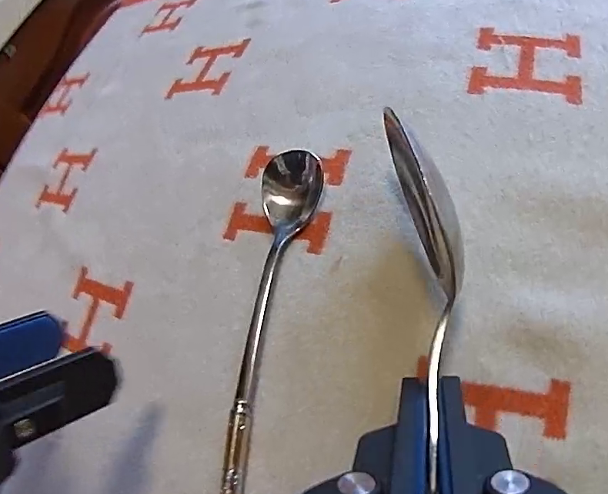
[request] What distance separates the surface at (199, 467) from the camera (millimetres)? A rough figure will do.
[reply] 147
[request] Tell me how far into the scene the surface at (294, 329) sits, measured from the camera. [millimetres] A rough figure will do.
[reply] 154
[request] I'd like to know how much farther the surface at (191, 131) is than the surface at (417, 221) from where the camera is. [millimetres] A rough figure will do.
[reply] 91
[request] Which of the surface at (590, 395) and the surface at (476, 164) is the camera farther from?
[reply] surface at (476, 164)
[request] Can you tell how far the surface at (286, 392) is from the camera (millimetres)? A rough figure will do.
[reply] 145
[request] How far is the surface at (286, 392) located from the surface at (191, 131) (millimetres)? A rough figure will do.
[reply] 144
